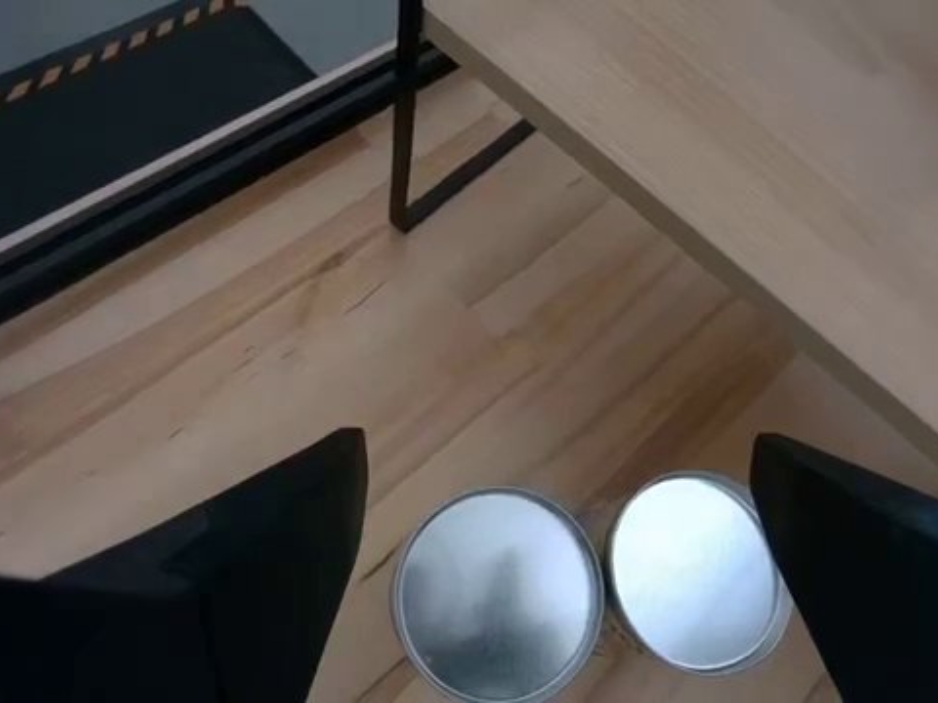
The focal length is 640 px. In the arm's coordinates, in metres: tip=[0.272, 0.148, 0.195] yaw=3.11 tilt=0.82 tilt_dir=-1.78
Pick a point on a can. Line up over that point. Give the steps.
Can: pixel (497, 592)
Spot straight below the gripper: (484, 562)
Error right in the image: about 0.004 m
Error up in the image: about -0.009 m
Image right, in the arm's axes = (cos(yaw), sin(yaw)) = (cos(3.11), sin(3.11)) = (-1.000, 0.032)
Image up, in the arm's axes = (-sin(yaw), cos(yaw)) = (-0.032, -1.000)
Move = error right * image right + error up * image up = 0.004 * (-1.000, 0.032) + (-0.009) * (-0.032, -1.000) = (-0.004, 0.009) m
Target = tip + move = (0.272, 0.148) + (-0.004, 0.009) = (0.268, 0.157) m
Distance to move = sqrt((-0.004)^2 + 0.009^2) = 0.010 m
Lined up already (within 0.02 m)? 0.010 < 0.02, so yes
